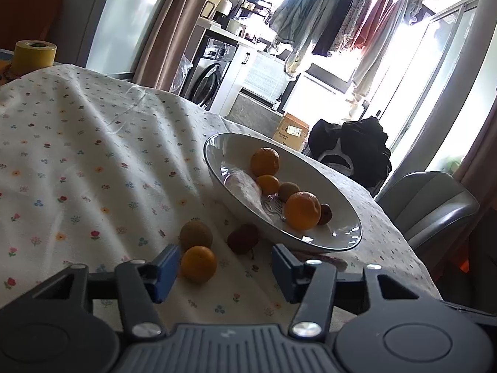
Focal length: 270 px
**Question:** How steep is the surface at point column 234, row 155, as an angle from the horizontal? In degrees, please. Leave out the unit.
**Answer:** 38

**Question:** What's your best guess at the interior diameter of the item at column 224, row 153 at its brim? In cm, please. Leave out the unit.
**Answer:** 19

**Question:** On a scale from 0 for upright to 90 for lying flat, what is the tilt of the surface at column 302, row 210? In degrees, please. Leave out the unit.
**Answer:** 33

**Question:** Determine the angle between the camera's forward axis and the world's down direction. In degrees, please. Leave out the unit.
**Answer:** 63

